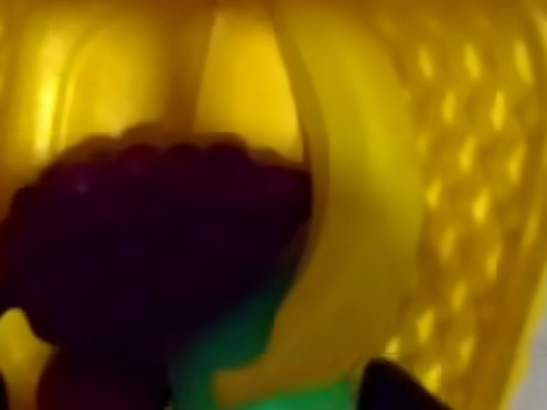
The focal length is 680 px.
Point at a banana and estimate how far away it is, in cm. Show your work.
Location: (334, 327)
Endpoints: (307, 388), (357, 16)
Span in pixels = √((357 - 307)² + (388 - 16)²) = 375 px
Real span ≈ 12.0 cm
Distance from the camera = focal length · real span / span in pixels = 680 · 12.0 / 375 = 21.8 cm
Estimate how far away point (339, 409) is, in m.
0.213
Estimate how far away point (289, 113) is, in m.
0.228
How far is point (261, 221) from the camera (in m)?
0.212
